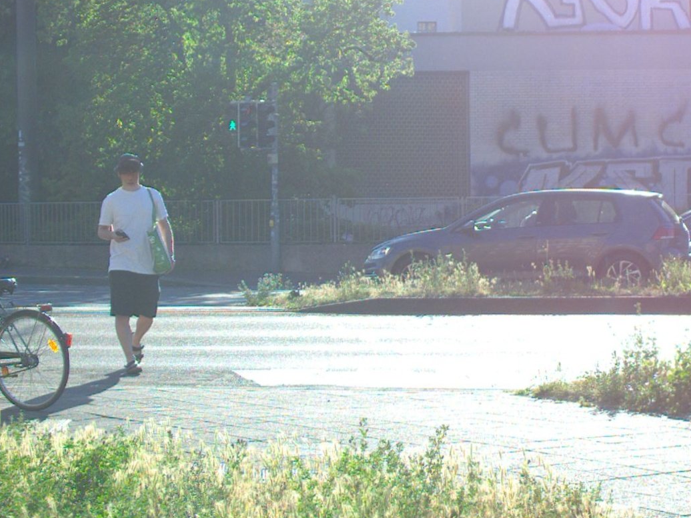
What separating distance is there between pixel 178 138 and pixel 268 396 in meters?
28.7

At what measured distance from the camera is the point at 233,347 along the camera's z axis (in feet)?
70.8

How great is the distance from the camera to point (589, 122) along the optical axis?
5238 cm

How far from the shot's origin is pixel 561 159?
52.3m

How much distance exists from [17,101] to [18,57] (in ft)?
4.11

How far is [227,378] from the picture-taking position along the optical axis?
736 inches

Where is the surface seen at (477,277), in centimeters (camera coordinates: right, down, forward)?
(151, 20, 2620)

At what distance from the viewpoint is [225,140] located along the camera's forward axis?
148ft

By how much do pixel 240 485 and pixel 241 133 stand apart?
110ft

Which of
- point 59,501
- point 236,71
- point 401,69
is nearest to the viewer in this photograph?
point 59,501

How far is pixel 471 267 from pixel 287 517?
18.9 meters

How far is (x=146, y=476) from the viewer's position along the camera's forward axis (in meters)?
9.37

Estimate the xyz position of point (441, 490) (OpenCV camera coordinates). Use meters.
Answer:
(0.42, 1.00, 9.95)

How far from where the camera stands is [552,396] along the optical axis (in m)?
16.8

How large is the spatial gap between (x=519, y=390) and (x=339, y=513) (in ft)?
29.8

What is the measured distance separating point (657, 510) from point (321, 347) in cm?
1080

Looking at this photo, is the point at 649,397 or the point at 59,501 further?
the point at 649,397

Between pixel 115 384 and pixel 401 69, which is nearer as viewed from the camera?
pixel 115 384

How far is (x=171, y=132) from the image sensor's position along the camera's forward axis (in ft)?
150

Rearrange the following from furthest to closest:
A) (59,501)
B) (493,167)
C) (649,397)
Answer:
(493,167) → (649,397) → (59,501)

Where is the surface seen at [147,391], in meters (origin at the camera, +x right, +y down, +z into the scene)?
(-1.52, 1.01, 17.58)

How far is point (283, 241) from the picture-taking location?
4333 cm

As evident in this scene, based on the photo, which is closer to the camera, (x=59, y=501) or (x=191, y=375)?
(x=59, y=501)
